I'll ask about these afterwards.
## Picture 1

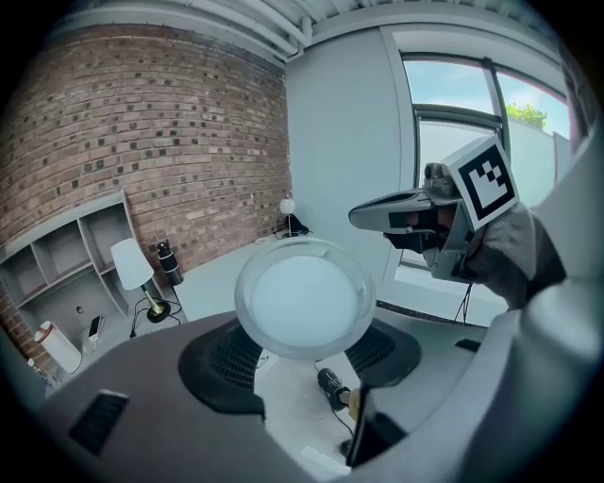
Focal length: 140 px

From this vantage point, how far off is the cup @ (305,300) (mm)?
The picture puts the cup @ (305,300) at a depth of 56 mm.

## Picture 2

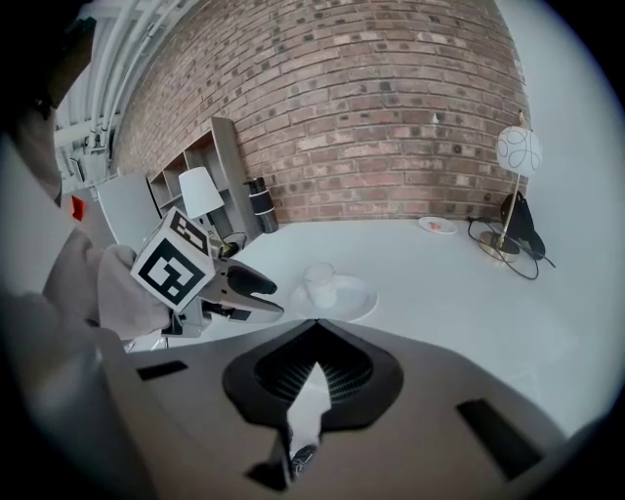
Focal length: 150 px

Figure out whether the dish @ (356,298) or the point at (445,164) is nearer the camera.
Weighing the point at (445,164) against the dish @ (356,298) for camera distance, the nearer is the dish @ (356,298).

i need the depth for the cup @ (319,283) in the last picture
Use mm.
The distance from the camera to the cup @ (319,283) in the last picture is 254 mm.

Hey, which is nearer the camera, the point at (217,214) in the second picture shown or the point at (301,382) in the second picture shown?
In the comparison between the point at (217,214) in the second picture shown and the point at (301,382) in the second picture shown, the closer to the camera is the point at (301,382) in the second picture shown.

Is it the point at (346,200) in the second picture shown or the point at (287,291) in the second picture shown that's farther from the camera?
Of the point at (346,200) in the second picture shown and the point at (287,291) in the second picture shown, the one sitting further away is the point at (346,200) in the second picture shown.

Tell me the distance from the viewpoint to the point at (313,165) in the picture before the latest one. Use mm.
The point at (313,165) in the picture before the latest one appears at a camera distance of 1245 mm.

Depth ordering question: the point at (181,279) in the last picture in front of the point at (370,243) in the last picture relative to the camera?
Yes

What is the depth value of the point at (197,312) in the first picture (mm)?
The range from the camera to the point at (197,312) in the first picture is 497 mm.

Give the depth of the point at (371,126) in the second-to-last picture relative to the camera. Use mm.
Relative to the camera, the point at (371,126) in the second-to-last picture sits at a depth of 858 mm.

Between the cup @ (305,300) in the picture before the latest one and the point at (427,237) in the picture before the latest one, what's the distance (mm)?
As the crow flies, the cup @ (305,300) in the picture before the latest one to the point at (427,237) in the picture before the latest one is 200 mm.

